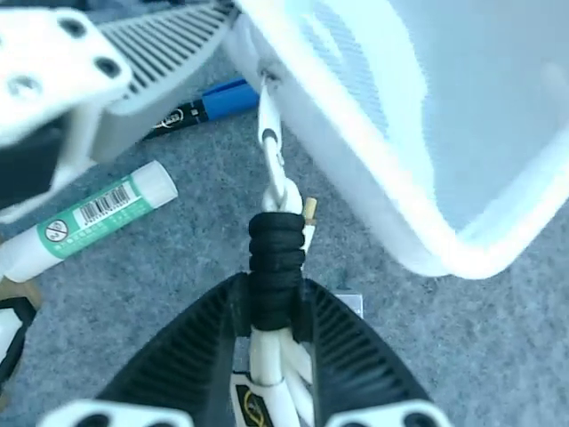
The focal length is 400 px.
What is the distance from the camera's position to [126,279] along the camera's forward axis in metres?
0.194

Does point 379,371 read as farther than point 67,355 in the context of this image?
No

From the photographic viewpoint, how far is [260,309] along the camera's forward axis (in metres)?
0.121

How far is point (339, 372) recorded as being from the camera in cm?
8.8

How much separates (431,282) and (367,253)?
0.117 ft

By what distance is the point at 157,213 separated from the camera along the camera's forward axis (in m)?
0.197

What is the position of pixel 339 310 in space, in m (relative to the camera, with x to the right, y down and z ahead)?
(0.012, 0.027, 0.111)

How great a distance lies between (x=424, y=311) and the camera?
202 millimetres

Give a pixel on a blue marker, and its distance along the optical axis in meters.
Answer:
(205, 101), 0.196 meters

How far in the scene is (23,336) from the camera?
18.8 centimetres

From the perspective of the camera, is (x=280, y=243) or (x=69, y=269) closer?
(x=280, y=243)

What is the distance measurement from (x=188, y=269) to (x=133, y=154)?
6.3cm

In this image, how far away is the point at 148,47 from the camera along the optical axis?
0.323 feet

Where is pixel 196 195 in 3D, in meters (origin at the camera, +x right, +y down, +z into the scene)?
(-0.049, -0.009, 0.199)

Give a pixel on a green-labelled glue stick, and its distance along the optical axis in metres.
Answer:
(99, 214), 0.178 metres

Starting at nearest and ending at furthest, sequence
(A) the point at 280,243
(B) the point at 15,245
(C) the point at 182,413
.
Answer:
(C) the point at 182,413 < (A) the point at 280,243 < (B) the point at 15,245

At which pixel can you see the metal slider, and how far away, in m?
(268,124), 0.129 m

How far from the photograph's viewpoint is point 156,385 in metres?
0.082

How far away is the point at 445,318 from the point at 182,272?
0.437ft

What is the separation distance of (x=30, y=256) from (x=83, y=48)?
0.427ft
